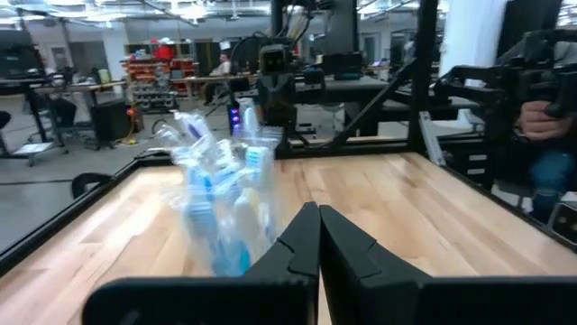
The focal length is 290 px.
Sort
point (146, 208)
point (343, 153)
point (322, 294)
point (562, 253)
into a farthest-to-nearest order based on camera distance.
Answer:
point (343, 153)
point (146, 208)
point (562, 253)
point (322, 294)

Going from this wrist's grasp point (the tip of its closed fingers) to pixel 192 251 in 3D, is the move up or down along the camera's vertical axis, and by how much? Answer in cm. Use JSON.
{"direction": "down", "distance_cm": 7.1}

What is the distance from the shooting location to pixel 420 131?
59.3 cm

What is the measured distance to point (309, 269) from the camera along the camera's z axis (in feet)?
0.20

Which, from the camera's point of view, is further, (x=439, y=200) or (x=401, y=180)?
(x=401, y=180)

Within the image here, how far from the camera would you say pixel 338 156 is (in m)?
0.50

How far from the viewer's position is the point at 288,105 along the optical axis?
49.0 centimetres

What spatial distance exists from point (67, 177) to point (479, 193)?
8.182 feet

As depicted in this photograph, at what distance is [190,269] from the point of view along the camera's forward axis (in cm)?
28.2

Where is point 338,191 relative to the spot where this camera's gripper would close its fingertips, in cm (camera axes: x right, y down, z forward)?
(5.5, 1.7, 29.1)

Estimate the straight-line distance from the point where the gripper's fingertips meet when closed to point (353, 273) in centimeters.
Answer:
4.7

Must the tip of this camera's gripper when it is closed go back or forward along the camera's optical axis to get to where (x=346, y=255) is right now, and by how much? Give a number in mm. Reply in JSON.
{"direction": "back", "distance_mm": 42}

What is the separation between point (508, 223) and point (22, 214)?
2252 millimetres

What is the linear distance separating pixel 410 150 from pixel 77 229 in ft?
1.69

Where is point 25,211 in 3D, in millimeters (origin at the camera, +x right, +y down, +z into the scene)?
(-1556, 272, 1694)

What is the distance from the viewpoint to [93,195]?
1.292 feet

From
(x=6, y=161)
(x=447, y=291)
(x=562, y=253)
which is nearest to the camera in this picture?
(x=447, y=291)

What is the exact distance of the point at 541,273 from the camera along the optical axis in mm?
270

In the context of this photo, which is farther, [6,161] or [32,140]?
[32,140]

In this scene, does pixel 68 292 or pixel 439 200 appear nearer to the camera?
pixel 68 292

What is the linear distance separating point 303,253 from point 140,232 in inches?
12.63

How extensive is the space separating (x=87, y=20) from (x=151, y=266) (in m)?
4.24

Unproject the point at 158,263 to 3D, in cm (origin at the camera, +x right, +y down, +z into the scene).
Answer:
(-13.3, 9.8, 29.0)

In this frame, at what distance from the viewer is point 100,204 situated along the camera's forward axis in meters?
0.38

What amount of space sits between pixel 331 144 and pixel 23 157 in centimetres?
291.3

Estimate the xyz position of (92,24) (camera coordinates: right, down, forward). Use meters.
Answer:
(-2.343, -1.653, 3.406)

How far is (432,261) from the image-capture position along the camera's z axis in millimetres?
285
